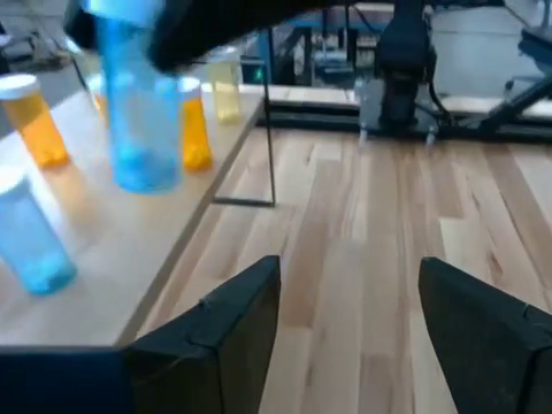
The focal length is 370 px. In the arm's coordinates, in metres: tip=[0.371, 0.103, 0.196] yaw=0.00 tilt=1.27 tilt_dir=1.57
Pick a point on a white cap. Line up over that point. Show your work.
White cap: pixel (10, 86)
Spot straight below the gripper: below the picture
Gap right in the picture ≈ -0.212 m
Gap up in the picture ≈ 0.162 m
Picture right, in the arm's axes = (cos(yaw), sin(yaw)) = (cos(0.00), sin(0.00)) = (1.000, 0.000)
Picture up, in the arm's axes = (-sin(yaw), cos(yaw)) = (0.000, 1.000)
Move = gap right × picture right + gap up × picture up = -0.212 × (1.000, 0.000) + 0.162 × (0.000, 1.000) = (-0.212, 0.162) m
Goal = tip + move = (0.371, 0.103) + (-0.212, 0.162) = (0.159, 0.265) m
Distance to move = √((-0.212)² + 0.162²) = 0.267 m
Already lined up (within 0.02 m)? 0.267 ≥ 0.02, so no
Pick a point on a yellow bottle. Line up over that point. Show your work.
Yellow bottle: pixel (197, 148)
Spot straight below the gripper: below the picture
Gap right in the picture ≈ -0.101 m
Gap up in the picture ≈ 0.163 m
Picture right, in the arm's axes = (cos(yaw), sin(yaw)) = (cos(0.00), sin(0.00)) = (1.000, 0.000)
Picture up, in the arm's axes = (-sin(yaw), cos(yaw)) = (0.000, 1.000)
Move = gap right × picture right + gap up × picture up = -0.101 × (1.000, 0.000) + 0.163 × (0.000, 1.000) = (-0.101, 0.163) m
Goal = tip + move = (0.371, 0.103) + (-0.101, 0.163) = (0.270, 0.266) m
Distance to move = √((-0.101)² + 0.163²) = 0.192 m
Already lined up (within 0.02 m)? 0.192 ≥ 0.02, so no
